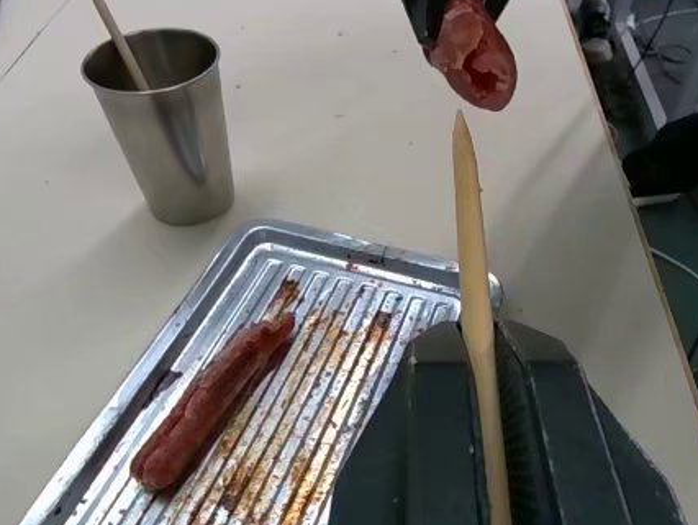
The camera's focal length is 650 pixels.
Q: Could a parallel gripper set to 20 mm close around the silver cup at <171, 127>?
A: No
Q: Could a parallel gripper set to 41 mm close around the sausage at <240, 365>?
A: Yes
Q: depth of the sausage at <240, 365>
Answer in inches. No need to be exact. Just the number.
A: 11
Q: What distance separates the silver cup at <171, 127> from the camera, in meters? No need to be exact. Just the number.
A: 0.31
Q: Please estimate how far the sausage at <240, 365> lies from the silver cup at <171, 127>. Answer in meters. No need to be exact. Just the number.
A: 0.12
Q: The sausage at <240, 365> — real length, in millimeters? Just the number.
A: 89
